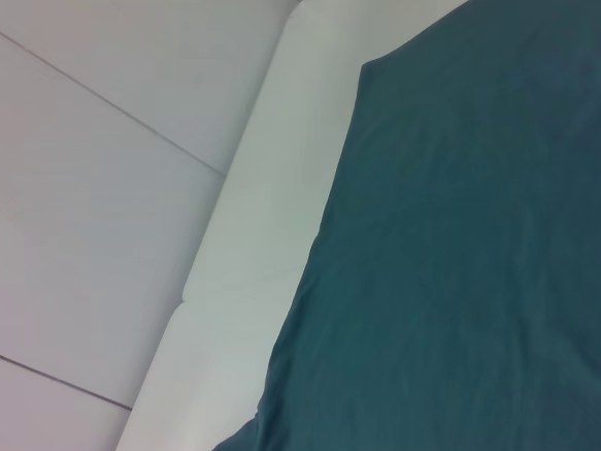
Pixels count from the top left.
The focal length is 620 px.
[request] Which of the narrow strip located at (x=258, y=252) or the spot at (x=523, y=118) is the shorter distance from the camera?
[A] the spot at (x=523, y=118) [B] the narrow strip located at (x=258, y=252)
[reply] A
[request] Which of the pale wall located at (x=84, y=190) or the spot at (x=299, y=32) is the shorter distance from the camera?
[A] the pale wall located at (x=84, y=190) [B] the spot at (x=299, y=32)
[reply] A
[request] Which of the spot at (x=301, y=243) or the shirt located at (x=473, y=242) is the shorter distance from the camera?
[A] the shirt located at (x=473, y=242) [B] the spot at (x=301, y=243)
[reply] A
